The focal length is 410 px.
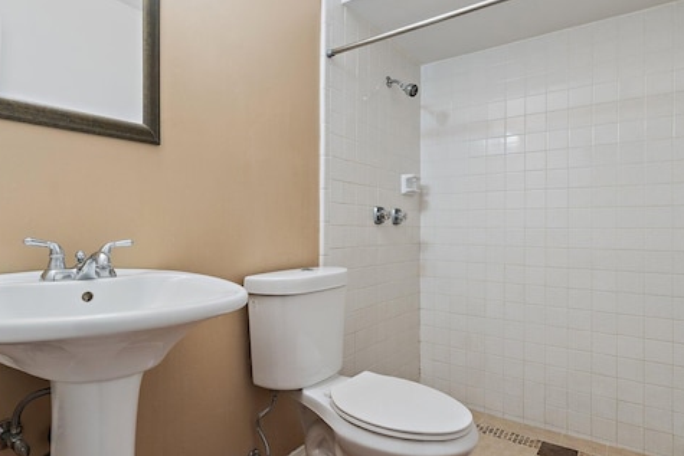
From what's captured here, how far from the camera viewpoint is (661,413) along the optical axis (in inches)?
70.3

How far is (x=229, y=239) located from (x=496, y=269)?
1.49 m

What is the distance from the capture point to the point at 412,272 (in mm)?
2403

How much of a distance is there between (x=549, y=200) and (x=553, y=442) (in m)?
1.16

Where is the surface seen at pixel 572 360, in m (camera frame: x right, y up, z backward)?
(1.14, -0.65, -2.00)

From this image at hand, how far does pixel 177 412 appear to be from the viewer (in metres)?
1.25

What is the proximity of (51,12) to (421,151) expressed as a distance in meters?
1.90

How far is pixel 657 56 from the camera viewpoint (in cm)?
184

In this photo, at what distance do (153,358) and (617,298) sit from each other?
1989mm

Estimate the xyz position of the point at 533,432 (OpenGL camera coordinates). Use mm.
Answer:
(950, -1013, -2001)

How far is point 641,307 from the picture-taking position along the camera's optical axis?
185 cm

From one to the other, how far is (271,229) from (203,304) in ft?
2.76

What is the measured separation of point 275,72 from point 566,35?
4.95 feet

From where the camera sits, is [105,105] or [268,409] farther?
[268,409]

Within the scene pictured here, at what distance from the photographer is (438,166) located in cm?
244

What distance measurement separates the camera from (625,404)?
1.86 m

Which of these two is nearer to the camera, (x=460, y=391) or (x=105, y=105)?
(x=105, y=105)

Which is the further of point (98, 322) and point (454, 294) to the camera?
point (454, 294)

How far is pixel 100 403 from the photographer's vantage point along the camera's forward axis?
0.80 metres

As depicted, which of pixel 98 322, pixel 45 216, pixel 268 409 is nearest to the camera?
pixel 98 322

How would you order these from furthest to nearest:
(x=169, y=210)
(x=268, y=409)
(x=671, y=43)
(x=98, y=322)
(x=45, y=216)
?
1. (x=671, y=43)
2. (x=268, y=409)
3. (x=169, y=210)
4. (x=45, y=216)
5. (x=98, y=322)

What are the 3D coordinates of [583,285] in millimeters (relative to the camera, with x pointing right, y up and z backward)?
(1184, -282, -1986)

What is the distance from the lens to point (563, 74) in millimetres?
2064
